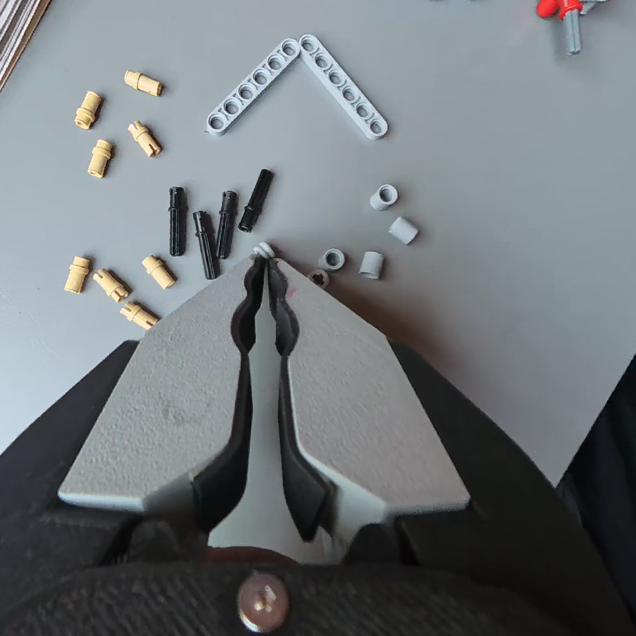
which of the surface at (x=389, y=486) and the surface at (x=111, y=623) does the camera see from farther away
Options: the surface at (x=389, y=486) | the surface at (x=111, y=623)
the surface at (x=389, y=486)
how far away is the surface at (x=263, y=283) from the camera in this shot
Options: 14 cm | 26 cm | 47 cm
14 cm
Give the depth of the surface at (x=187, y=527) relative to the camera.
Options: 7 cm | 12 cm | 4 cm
7 cm
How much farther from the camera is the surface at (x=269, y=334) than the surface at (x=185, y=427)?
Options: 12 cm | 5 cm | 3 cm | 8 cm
8 cm
